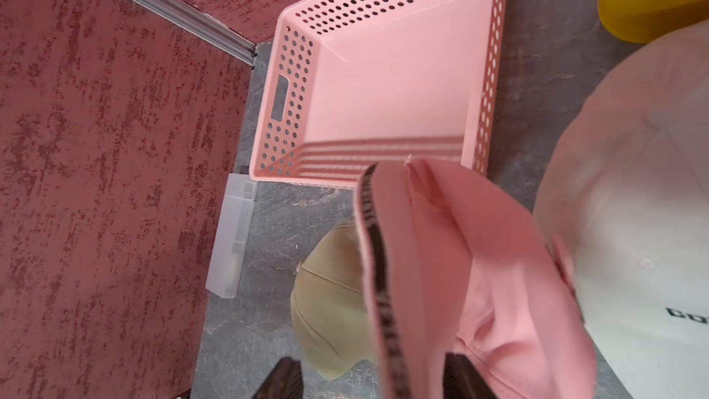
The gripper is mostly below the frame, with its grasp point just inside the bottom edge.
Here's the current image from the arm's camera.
can u tell if the pink perforated basket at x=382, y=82 is left or right of gripper
right
can u tell if the white cap at x=688, y=201 is left or right of gripper
right
can u tell if the tan cap at x=327, y=302 is left or right of gripper
left
